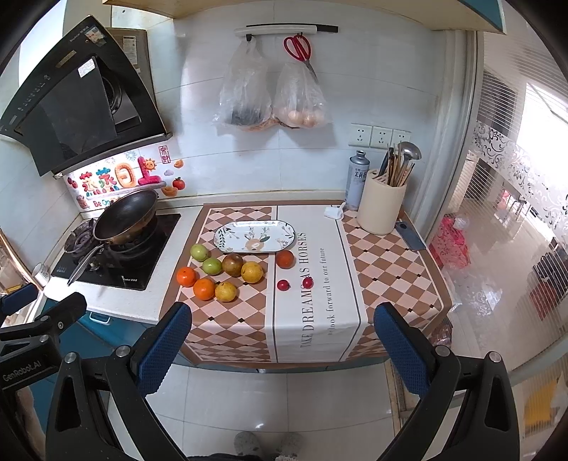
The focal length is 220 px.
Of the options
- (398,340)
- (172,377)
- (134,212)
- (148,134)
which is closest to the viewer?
(398,340)

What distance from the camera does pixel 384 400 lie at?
897mm

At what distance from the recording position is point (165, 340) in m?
0.081

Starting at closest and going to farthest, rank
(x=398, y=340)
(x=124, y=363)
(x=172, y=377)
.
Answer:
1. (x=124, y=363)
2. (x=398, y=340)
3. (x=172, y=377)

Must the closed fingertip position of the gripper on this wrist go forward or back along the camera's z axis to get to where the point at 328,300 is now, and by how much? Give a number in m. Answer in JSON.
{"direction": "forward", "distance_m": 0.438}

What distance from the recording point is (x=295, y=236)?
2.472 ft

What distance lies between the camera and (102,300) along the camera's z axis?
0.546 m

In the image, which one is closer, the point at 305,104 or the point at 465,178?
the point at 305,104

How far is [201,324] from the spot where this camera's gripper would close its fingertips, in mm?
483

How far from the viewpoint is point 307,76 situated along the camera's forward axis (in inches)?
20.81

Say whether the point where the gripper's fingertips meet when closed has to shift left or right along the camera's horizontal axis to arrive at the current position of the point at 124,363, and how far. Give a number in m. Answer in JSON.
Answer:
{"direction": "left", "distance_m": 0.061}

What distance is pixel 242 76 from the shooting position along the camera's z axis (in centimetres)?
49.6

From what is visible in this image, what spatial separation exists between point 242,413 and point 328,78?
1548 mm

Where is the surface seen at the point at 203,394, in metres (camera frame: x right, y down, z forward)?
(-0.447, 0.871, 0.957)

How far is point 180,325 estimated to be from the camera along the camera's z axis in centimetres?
9.7

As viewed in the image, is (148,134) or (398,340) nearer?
(398,340)

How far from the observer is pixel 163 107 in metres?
0.610

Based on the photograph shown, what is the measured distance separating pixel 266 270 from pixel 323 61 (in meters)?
0.708

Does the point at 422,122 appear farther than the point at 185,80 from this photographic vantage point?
Yes

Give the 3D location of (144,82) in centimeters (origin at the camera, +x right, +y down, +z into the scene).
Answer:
(-41.1, -46.9, 42.1)

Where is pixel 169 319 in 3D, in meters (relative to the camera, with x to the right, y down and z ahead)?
(-0.054, 0.038, 0.090)

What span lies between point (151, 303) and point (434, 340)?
1285 millimetres

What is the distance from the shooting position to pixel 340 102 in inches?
24.89

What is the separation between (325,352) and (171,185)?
893 millimetres

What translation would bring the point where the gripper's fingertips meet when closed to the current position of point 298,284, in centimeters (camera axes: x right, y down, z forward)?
(4.3, 8.7, 48.0)

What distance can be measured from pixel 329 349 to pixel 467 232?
0.738m

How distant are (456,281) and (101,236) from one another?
1432mm
